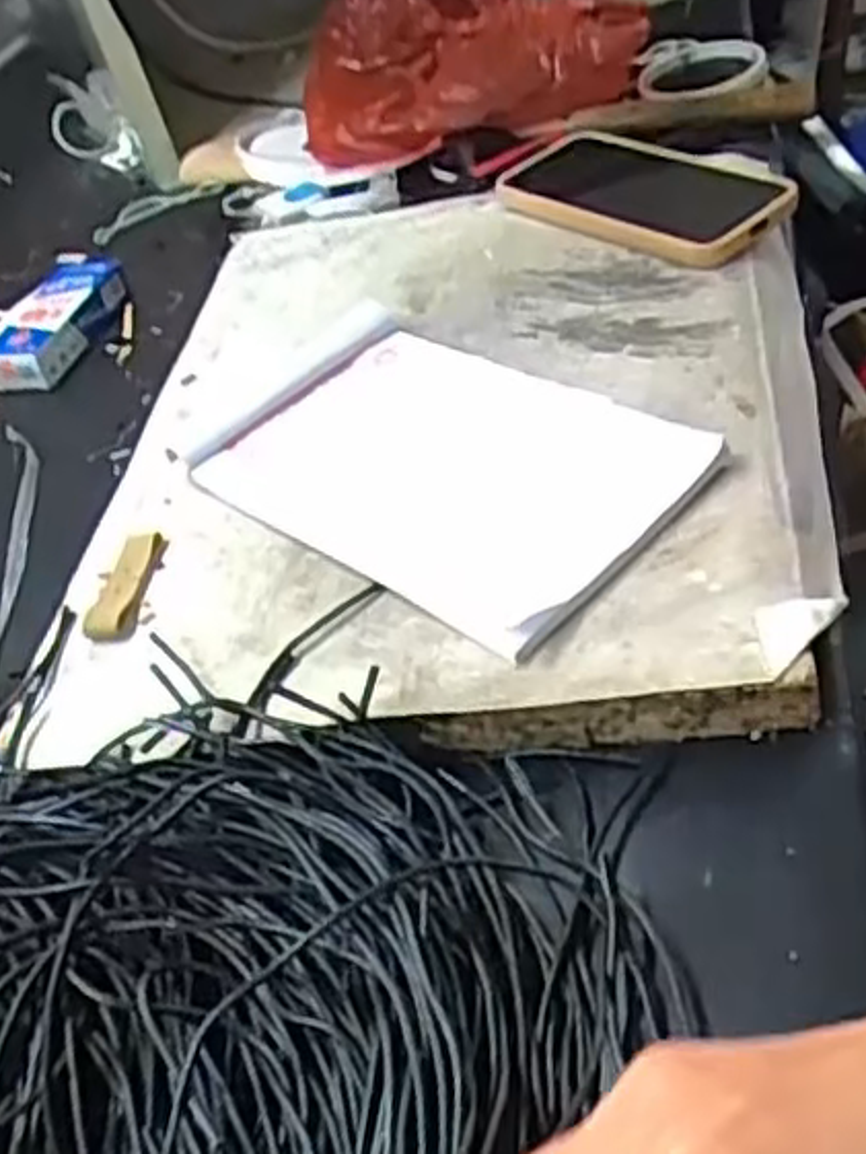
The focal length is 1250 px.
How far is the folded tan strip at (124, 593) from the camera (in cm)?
50.9
